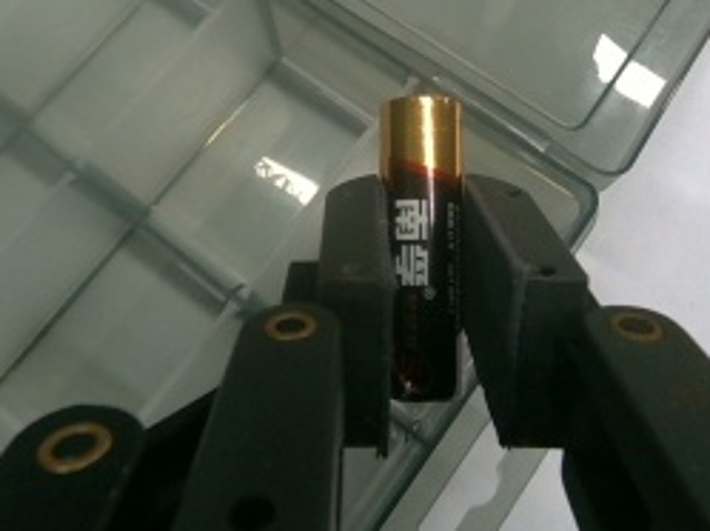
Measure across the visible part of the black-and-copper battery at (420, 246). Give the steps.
Actual size ≈ 4.9 cm
Endpoints: (420, 95), (420, 401)
Size in the image = 401 − 95 = 306 px
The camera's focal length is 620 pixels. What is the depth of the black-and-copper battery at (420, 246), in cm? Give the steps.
Depth = focal length × actual size ÷ size in the image = 620 × 4.9 ÷ 306 = 9.9 cm
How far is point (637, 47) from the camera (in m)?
0.186
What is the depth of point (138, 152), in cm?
15.5
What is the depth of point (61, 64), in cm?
18.2
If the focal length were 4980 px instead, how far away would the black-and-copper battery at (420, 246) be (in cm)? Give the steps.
Depth = focal length × actual size ÷ size in the image = 4980 × 4.9 ÷ 306 = 79.7 cm
